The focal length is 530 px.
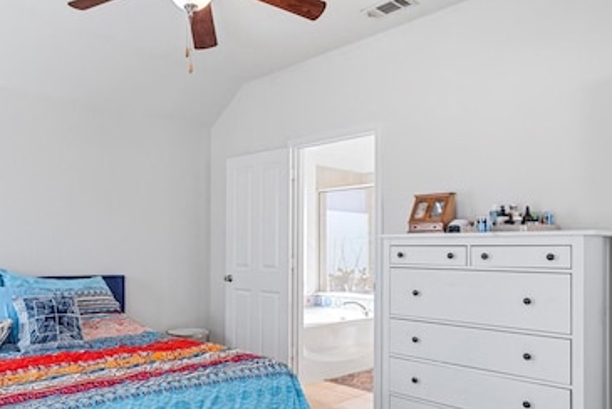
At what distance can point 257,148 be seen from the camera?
483cm

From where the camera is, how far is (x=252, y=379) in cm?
254

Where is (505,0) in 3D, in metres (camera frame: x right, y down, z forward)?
(1.14, -1.19, 3.45)

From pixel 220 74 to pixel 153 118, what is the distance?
2.49ft

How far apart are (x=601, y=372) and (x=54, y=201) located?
377cm

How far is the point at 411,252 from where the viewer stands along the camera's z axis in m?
3.16

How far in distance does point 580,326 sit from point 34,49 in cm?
371

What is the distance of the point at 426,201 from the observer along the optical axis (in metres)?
3.57

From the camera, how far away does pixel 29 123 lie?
396 cm

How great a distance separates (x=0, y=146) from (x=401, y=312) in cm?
310

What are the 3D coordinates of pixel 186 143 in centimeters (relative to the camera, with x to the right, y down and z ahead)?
(-116, -59, 508)

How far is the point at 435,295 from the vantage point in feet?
9.96

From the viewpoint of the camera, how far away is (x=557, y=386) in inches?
102

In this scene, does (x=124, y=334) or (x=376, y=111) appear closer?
(x=124, y=334)

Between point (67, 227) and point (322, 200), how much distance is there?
10.2 feet

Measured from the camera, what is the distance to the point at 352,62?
13.7 ft

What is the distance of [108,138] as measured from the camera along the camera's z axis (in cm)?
447

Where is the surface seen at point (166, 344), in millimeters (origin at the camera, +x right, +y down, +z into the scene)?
(-833, 836, 3043)

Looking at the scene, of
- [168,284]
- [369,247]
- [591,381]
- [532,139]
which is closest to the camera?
[591,381]

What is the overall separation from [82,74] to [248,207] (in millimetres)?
1788

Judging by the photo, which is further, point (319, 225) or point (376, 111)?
point (319, 225)

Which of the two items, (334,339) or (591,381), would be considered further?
(334,339)

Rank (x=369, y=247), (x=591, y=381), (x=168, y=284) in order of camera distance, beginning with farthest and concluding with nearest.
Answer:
(x=369, y=247) > (x=168, y=284) > (x=591, y=381)
